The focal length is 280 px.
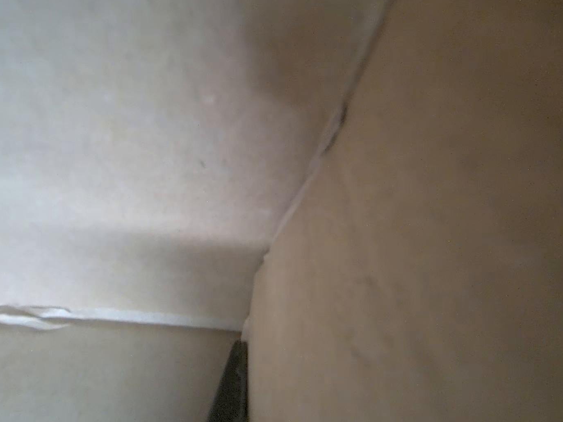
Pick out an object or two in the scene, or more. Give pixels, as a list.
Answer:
- brown wall (475, 212)

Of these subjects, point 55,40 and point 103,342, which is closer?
point 55,40

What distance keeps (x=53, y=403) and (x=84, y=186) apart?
0.296ft

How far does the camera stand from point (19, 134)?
5.5cm

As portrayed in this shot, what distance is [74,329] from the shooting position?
109mm

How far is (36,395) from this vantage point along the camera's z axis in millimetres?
99

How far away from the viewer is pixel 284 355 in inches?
2.99

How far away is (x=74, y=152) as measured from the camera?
59 millimetres

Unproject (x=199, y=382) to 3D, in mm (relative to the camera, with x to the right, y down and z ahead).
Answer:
(-35, 67, 114)

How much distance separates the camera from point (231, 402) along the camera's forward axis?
0.068 meters

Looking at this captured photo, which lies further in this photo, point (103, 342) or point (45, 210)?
point (103, 342)

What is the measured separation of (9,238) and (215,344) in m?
0.084

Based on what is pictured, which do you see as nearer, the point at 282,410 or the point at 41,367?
the point at 282,410

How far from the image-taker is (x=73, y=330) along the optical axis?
10.9cm

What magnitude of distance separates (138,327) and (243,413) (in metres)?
0.072

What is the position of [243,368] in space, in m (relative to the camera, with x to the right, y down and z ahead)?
(-0.011, 0.042, 0.081)

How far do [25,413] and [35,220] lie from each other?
78 mm

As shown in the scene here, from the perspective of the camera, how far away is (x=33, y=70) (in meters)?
0.047
